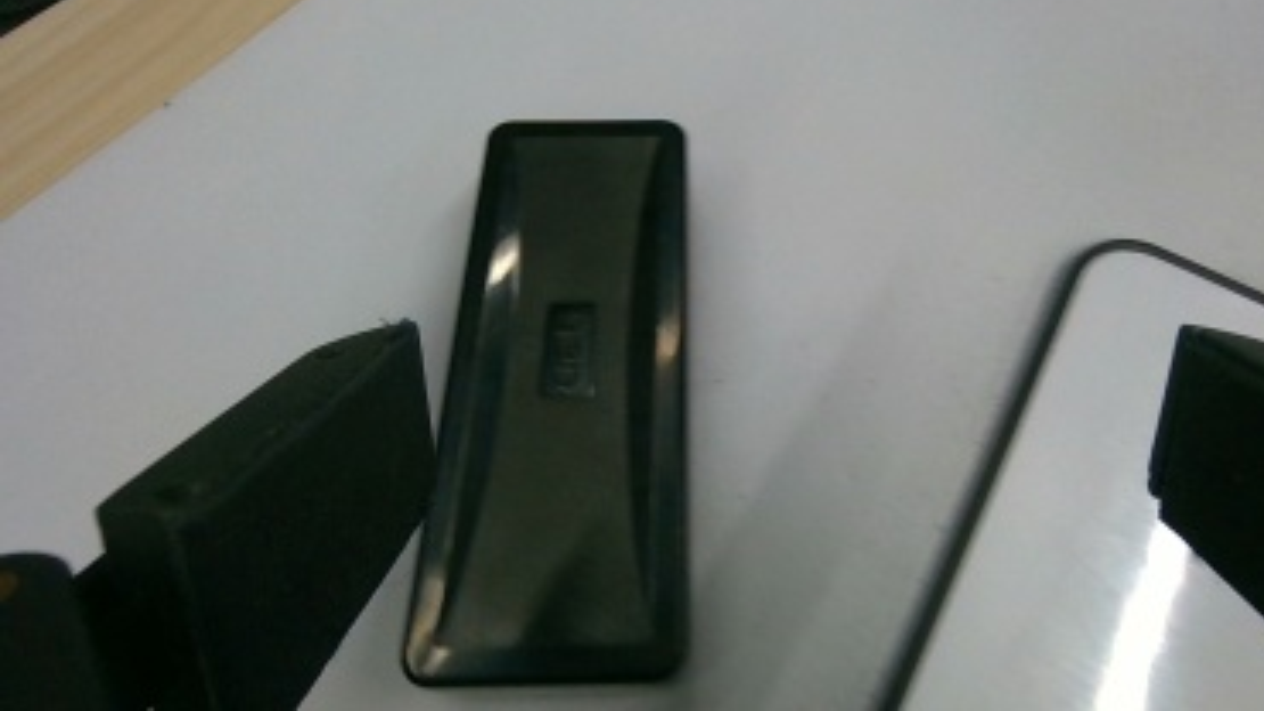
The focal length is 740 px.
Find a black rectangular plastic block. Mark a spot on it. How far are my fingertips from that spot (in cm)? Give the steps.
Where the fingertips would meet: at (787, 350), depth ~ 11.4 cm
Black rectangular plastic block: at (551, 599), depth ~ 13.6 cm
Ahead = object depth - fingertip depth = 13.6 - 11.4 = 2.2 cm
Right of the fingertips ~ -4.1 cm
Down from the fingertips ~ 4.7 cm
Straight-line distance = sqrt(ahead**2 + right**2 + down**2) = sqrt(2.2**2 + (-4.1)**2 + 4.7**2) = 6.6 cm
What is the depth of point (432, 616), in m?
0.134
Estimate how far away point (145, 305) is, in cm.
19.0
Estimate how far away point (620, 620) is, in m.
0.134
